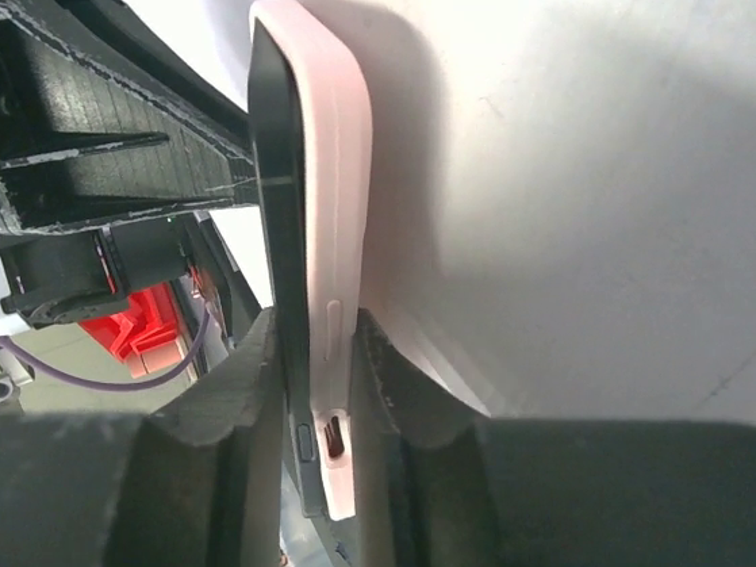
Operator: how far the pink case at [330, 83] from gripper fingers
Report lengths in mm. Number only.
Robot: 72
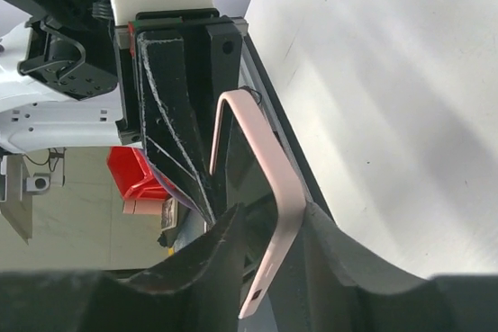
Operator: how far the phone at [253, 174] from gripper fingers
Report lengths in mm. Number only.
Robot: 20
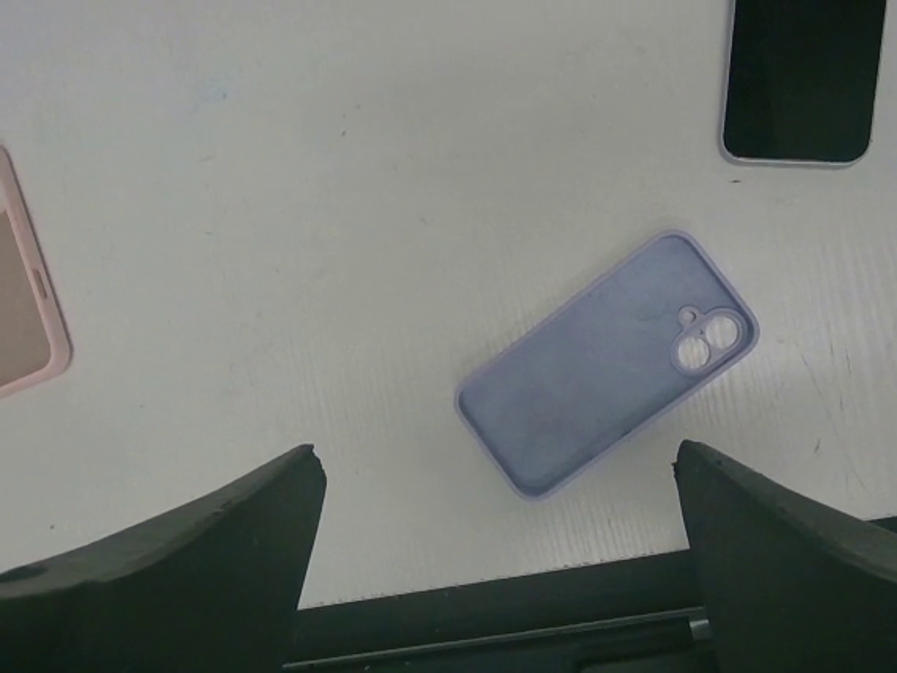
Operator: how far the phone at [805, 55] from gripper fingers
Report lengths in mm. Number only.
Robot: 278
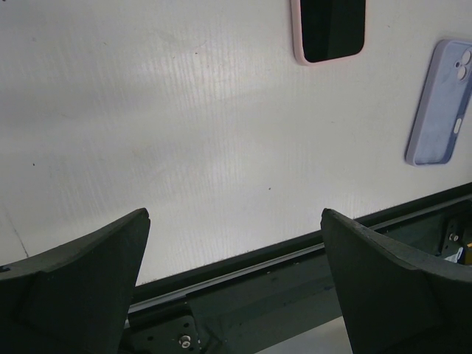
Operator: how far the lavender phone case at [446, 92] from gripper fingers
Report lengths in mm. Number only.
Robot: 357
